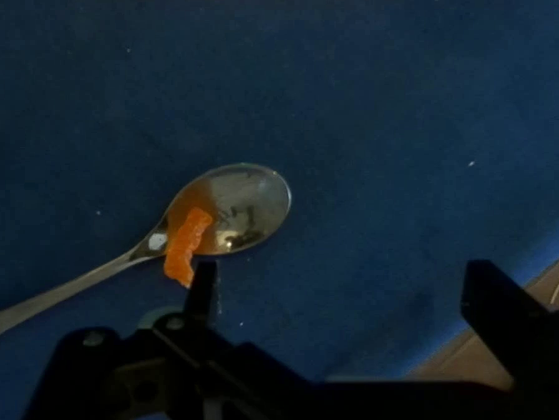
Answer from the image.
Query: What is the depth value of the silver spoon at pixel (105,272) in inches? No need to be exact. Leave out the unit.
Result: 8
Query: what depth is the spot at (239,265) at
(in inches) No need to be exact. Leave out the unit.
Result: 8
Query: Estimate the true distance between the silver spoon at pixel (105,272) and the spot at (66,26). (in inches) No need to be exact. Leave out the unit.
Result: 4
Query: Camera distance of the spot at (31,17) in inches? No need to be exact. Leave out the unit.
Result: 7
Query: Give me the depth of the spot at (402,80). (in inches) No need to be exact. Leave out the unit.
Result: 7
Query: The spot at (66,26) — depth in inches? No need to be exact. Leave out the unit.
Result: 7
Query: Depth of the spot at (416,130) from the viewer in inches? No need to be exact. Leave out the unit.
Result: 7
